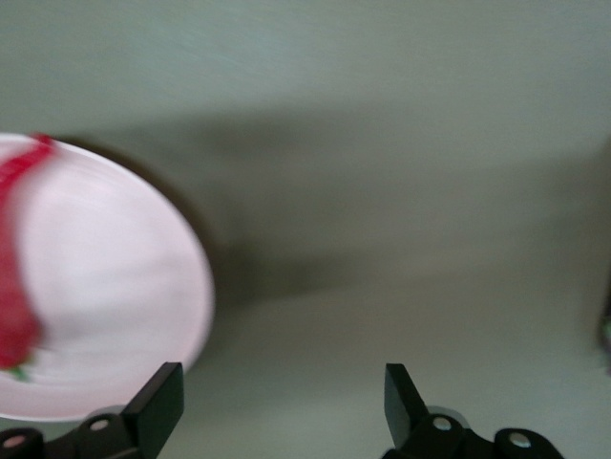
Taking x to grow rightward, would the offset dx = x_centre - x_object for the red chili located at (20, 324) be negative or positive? Positive.
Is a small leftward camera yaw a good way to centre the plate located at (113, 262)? Yes.
